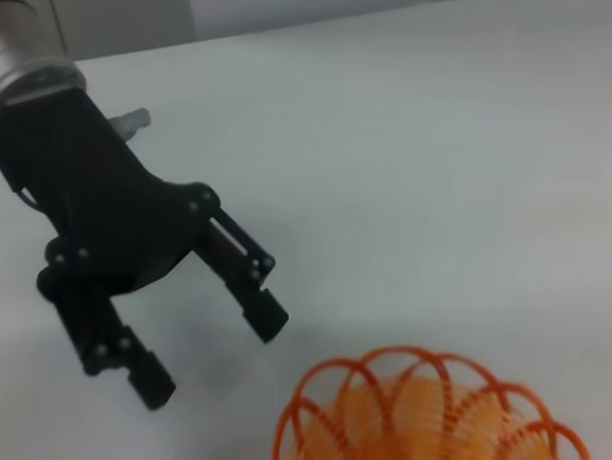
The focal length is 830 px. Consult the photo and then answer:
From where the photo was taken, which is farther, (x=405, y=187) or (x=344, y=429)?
(x=405, y=187)

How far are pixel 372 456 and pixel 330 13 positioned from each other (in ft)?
1.644

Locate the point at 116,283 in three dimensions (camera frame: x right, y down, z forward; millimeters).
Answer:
(-75, 21, 323)

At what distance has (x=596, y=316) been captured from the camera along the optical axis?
1.427 ft

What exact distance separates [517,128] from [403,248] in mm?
148

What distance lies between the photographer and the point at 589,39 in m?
0.670

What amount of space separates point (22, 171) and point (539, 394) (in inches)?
10.03

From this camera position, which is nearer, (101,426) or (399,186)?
(101,426)

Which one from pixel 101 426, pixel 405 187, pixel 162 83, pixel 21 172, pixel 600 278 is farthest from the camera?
pixel 162 83

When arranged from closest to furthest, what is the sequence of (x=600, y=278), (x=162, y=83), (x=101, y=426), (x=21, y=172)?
(x=21, y=172) < (x=101, y=426) < (x=600, y=278) < (x=162, y=83)

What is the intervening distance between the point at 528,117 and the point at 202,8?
1.041 ft

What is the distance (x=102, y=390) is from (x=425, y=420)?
16.6 cm

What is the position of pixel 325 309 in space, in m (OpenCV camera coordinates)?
(0.011, 0.043, 0.454)

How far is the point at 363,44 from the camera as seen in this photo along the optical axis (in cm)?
70.2

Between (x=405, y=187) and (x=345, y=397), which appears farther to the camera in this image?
(x=405, y=187)

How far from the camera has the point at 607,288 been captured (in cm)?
45.1

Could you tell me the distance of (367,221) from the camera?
51.3 cm

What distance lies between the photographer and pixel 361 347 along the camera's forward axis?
430 millimetres

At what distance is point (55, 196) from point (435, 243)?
24.0 cm

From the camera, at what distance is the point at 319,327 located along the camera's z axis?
44.4 cm

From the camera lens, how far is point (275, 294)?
0.468 meters

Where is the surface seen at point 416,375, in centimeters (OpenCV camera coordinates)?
(4.9, 6.4, 37.1)

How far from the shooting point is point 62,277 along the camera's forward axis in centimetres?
31.7
